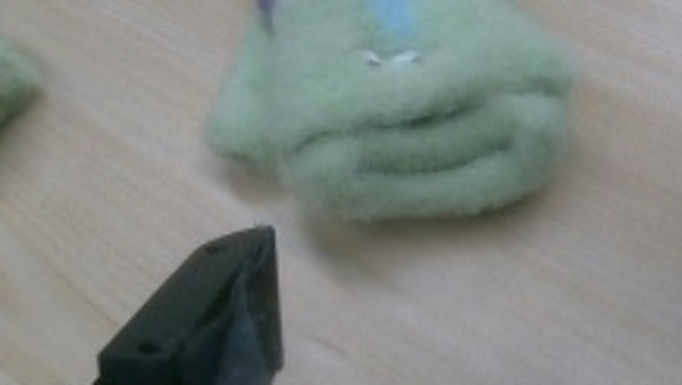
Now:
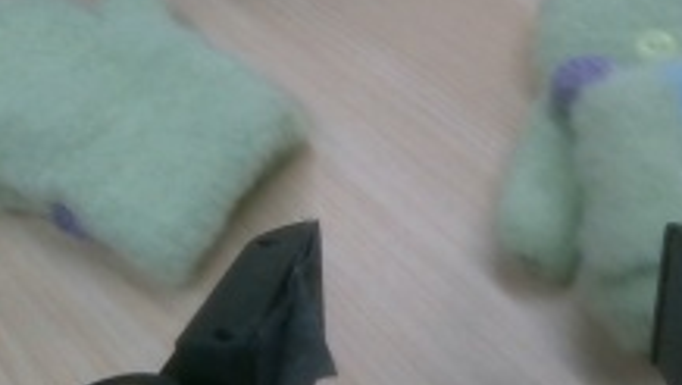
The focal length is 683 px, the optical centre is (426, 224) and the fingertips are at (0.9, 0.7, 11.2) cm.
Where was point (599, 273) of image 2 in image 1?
[280, 149]
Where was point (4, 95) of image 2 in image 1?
out of view
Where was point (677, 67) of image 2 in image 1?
out of view
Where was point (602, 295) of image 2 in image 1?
[289, 170]
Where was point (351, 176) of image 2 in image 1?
[86, 114]
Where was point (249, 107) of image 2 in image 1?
out of view
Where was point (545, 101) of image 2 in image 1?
[257, 13]
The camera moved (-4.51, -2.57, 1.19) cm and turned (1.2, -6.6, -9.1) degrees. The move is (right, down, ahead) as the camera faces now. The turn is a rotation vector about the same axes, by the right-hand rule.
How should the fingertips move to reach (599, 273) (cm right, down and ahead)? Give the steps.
In image 1: (280, 149)
Lens distortion: small
Corrected for the turn = (280, 149) rotated by (-1.2, 6.6, 9.1) degrees = (373, 149)
Disparity in x = 373 - 599 = -226 px
Pixels from centre = 373 - 426 = -53 px
Depth = (focal length × move right - pixels from centre × move ahead) / disparity = (683 × (-4.51) - (-53) × 1.19) / (-226) = (-3080.33 - (-63.07)) / (-226) = -3017.26 / (-226) = 13.4 cm
Right of the camera = (x - centre x) × depth / focal length = (599 - 426) × 13.4 / 683 = 3.4 cm
Down from the camera = (y - centre y) × depth / focal length = (273 - 224) × 13.4 / 683 = 1.0 cm
Offset = (right, down, depth) - fingertips = (3.4, 1.0, 13.4) - (0.9, 0.7, 11.2) = (2.5, 0.3, 2.2) cm
Between the fingers? no
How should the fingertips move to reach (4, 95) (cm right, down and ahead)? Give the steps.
In image 1: out of view, so can't triangulate
Estimated depth ≈ 17.1 cm
Right of the camera ≈ -10.7 cm
Down from the camera ≈ -3.3 cm
Offset = (right, down, depth) - fingertips = (-10.7, -3.3, 17.1) - (0.9, 0.7, 11.2) = (-11.6, -4.0, 5.9) cm
Between the fingers? no
